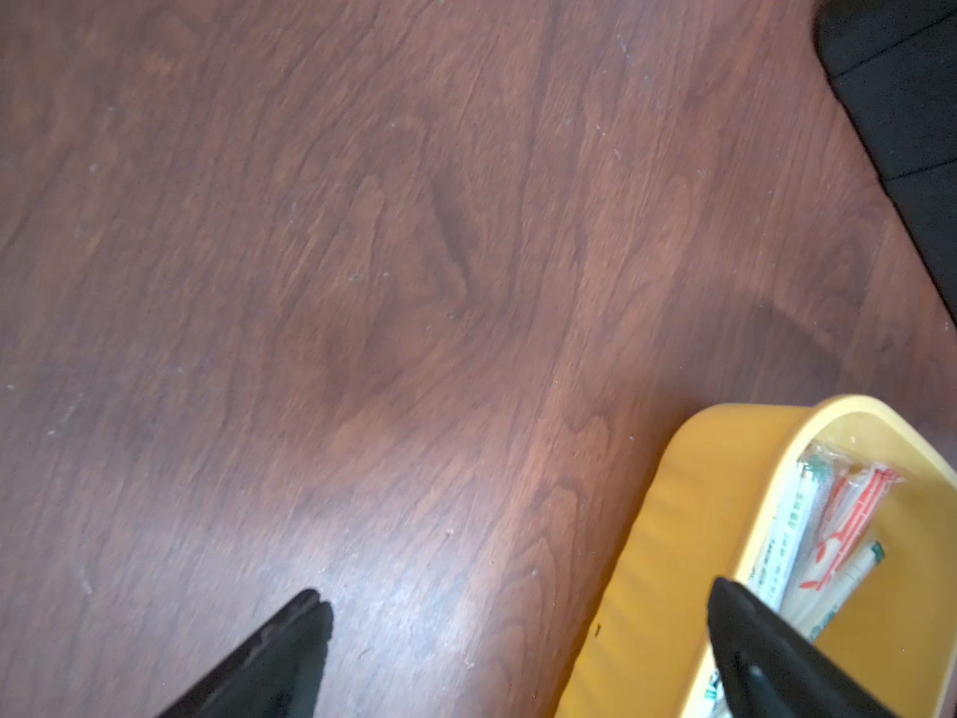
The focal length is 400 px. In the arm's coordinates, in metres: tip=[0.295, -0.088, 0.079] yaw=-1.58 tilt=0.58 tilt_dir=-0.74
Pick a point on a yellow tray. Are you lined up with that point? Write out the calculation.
Yellow tray: at (698, 532)
Spot straight below the gripper: (459, 494)
Offset right in the image: about 0.083 m
Offset up in the image: about -0.013 m
Image right, in the arm's axes = (cos(yaw), sin(yaw)) = (cos(-1.58), sin(-1.58)) = (-0.009, -1.000)
Image up, in the arm's axes = (-sin(yaw), cos(yaw)) = (1.000, -0.009)
Move = offset right * image right + offset up * image up = 0.083 * (-0.009, -1.000) + (-0.013) * (1.000, -0.009) = (-0.014, -0.083) m
Goal = tip + move = (0.295, -0.088) + (-0.014, -0.083) = (0.281, -0.171) m
Length of the move = sqrt((-0.014)^2 + (-0.083)^2) = 0.084 m
Lined up (within 0.02 m)? 0.084 >= 0.02, so no
